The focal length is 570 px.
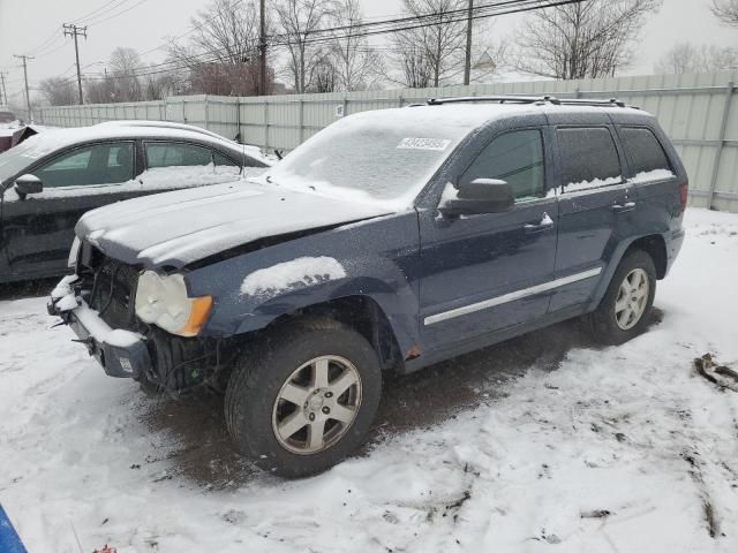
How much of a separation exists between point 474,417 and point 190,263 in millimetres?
1903

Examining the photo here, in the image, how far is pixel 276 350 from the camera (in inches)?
100

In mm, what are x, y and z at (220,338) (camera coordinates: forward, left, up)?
(2533, 657, -274)

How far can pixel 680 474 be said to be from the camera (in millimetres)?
2816

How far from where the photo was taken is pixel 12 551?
2129 mm

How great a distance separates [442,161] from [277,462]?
1.77 m

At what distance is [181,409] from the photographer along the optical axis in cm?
342

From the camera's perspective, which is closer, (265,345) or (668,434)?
(265,345)

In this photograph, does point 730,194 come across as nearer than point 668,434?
No

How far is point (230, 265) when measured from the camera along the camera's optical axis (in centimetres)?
245

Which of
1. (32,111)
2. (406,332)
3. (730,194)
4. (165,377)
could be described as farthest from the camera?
(32,111)

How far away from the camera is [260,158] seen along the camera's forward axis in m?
6.62

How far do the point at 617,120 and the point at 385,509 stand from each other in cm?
323

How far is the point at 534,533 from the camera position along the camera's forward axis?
2.39m

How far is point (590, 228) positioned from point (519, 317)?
84 centimetres

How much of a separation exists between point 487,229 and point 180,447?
205 cm

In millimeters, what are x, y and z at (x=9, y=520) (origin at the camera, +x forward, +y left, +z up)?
(2381, 1497, -1016)

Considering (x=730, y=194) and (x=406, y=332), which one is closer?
(x=406, y=332)

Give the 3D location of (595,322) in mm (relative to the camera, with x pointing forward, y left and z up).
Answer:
(4383, -1738, -349)

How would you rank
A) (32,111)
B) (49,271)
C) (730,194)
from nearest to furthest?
1. (49,271)
2. (730,194)
3. (32,111)

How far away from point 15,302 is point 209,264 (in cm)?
388

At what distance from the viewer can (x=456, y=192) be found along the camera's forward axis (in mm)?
3076

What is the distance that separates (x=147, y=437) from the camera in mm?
3119
